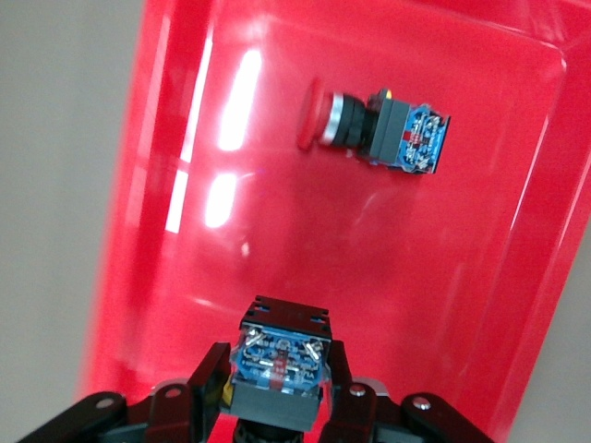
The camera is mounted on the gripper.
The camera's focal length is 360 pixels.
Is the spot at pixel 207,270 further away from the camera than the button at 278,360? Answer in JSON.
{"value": true}
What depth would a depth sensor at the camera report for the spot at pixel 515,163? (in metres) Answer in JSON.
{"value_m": 0.227}
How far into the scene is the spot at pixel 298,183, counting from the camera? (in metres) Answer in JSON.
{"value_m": 0.219}
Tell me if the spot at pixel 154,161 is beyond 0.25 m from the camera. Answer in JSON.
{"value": false}
